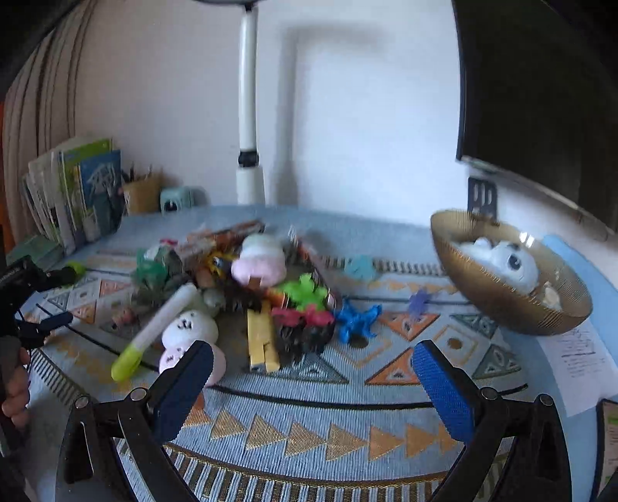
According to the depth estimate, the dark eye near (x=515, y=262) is 18.6cm from the camera.
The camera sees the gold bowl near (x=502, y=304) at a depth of 17.4cm.
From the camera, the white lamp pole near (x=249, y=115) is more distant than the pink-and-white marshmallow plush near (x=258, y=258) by 6.2cm.
